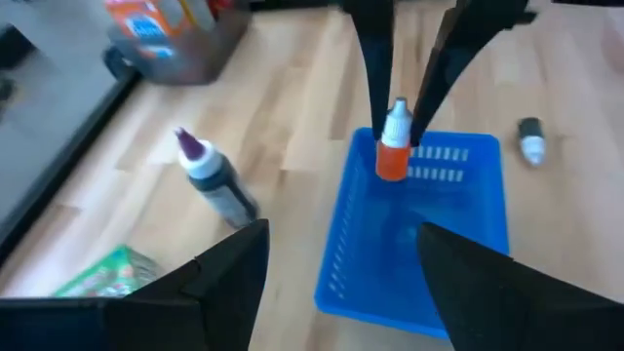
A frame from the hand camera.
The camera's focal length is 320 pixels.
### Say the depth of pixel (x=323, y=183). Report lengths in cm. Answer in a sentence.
The camera is separated from pixel (x=323, y=183) by 31.6 cm.

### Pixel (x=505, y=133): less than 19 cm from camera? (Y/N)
N.

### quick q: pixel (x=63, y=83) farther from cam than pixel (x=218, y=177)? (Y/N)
Y.

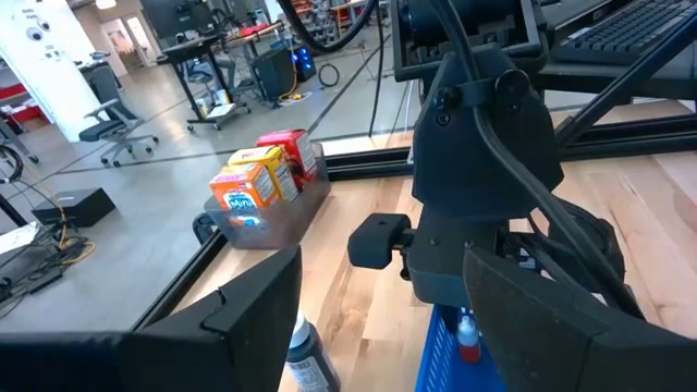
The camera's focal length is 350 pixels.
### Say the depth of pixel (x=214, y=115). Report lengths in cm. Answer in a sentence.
The camera is separated from pixel (x=214, y=115) by 405.8 cm.

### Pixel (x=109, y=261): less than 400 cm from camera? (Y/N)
Y.

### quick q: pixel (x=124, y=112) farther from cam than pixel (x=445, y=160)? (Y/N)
Y.

